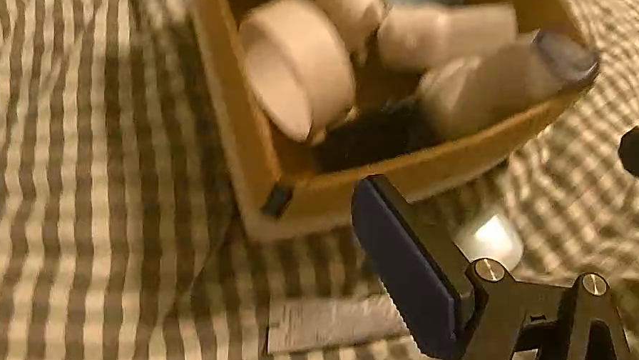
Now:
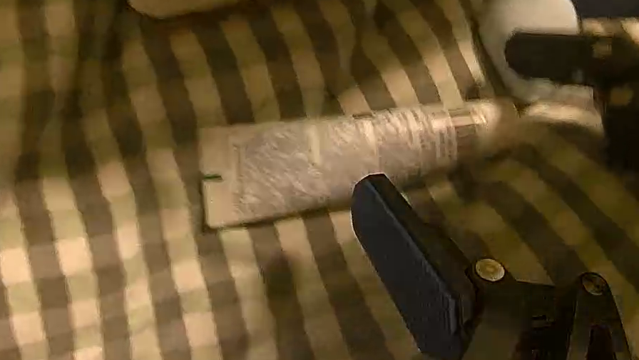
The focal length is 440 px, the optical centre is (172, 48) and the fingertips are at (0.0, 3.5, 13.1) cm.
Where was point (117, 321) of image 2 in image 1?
out of view
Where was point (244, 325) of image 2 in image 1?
out of view
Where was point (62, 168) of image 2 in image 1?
[191, 314]
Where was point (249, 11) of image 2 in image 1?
[309, 236]
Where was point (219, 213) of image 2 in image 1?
[275, 345]
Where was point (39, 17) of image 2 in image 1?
[188, 229]
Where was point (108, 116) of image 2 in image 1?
[221, 288]
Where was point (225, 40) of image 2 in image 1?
[292, 252]
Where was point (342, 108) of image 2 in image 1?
[353, 293]
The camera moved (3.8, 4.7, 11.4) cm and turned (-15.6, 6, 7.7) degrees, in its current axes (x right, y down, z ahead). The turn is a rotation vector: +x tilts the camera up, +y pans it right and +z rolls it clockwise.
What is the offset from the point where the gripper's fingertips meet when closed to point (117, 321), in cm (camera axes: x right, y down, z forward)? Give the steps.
Match in image 1: out of view, so can't triangulate
Depth by eye ≈ 11.7 cm
Right of the camera ≈ -1.7 cm
Down from the camera ≈ 8.5 cm
From the fingertips = (right, down, depth) - fingertips = (-1.7, 8.5, 11.7) - (0.0, 3.5, 13.1) = (-1.7, 5.0, -1.4) cm
If I closed now, would that point be between the fingertips? no
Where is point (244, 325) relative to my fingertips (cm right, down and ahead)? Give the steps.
Match in image 1: out of view, so can't triangulate
Depth by eye ≈ 11.4 cm
Right of the camera ≈ 2.2 cm
Down from the camera ≈ 8.4 cm
From the fingertips = (right, down, depth) - fingertips = (2.2, 8.4, 11.4) - (0.0, 3.5, 13.1) = (2.2, 4.9, -1.7) cm
If I closed now, would that point be between the fingertips? no
